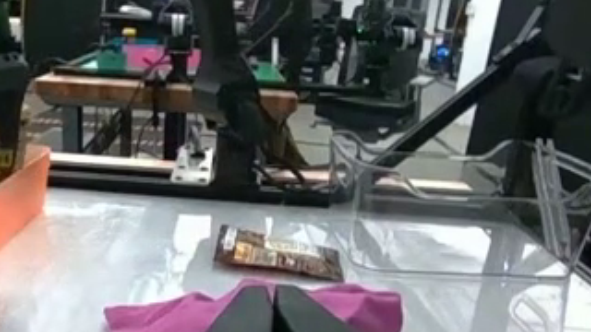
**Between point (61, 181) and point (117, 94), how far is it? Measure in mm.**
1020mm

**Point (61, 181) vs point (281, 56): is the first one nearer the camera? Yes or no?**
Yes

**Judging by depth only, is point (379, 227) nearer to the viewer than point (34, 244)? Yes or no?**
No

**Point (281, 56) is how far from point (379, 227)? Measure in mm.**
1263mm

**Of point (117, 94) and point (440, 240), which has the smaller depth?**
Point (440, 240)

